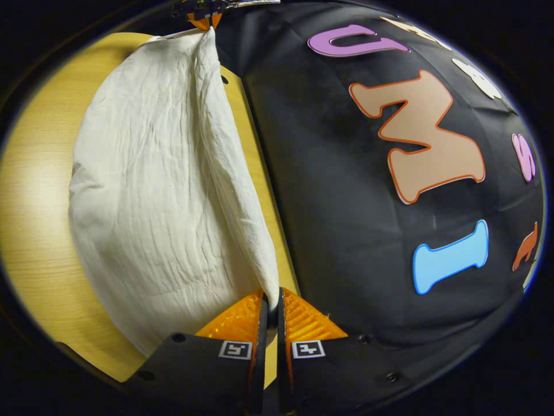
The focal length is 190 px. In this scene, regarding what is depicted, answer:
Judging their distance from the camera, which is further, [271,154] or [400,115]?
[271,154]

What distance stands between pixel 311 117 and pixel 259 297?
0.582m

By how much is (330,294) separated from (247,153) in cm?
52.6

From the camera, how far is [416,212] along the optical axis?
14.68 inches

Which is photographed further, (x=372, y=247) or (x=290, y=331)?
(x=372, y=247)

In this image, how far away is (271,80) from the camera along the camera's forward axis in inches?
22.49

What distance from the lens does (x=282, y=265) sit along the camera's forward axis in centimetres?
50.1

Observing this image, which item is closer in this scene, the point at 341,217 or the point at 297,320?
the point at 297,320

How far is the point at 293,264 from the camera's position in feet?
1.788

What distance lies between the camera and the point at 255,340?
0.210 ft

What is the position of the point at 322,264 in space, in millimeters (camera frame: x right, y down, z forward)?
(126, 175, 478)

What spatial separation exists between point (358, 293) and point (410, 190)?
13.28 inches

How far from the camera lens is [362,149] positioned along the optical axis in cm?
44.1

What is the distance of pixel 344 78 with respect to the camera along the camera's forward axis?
0.427 m

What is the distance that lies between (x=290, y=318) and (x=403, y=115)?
21.63 inches

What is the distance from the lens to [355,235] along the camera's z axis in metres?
0.435

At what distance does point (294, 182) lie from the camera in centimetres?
52.3

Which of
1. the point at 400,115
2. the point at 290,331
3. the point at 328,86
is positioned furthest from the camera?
the point at 328,86

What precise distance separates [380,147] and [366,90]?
214 millimetres

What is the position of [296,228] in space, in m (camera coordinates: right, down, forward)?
(0.056, 0.067, 0.525)

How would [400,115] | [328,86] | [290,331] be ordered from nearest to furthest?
[290,331], [400,115], [328,86]

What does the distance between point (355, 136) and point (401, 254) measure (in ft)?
1.246

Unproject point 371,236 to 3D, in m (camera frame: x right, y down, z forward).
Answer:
(0.239, 0.078, 0.417)
